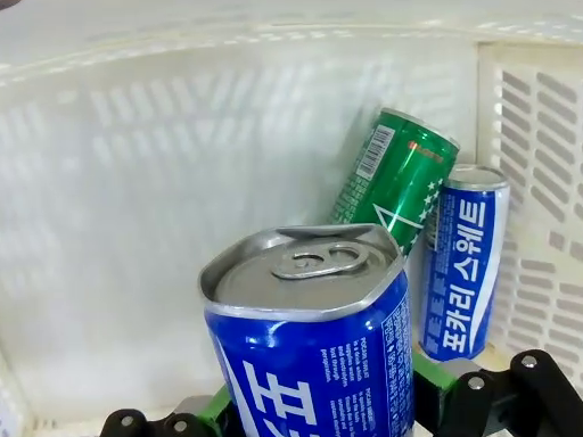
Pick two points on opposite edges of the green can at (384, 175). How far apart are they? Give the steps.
Real span ≈ 4.8 cm
Edges: (356, 162), (435, 199)
Span in the image = √((435 − 356)² + (199 − 162)²) = 87 px
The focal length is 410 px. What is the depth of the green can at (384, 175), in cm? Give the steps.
Depth = focal length × real span ÷ span in the image = 410 × 4.8 ÷ 87 = 22.6 cm
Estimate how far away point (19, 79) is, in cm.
17.1
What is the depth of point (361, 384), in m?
0.089
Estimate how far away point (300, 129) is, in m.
0.229
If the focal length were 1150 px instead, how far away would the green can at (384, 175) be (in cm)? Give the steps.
Depth = focal length × real span ÷ span in the image = 1150 × 4.8 ÷ 87 = 63.4 cm
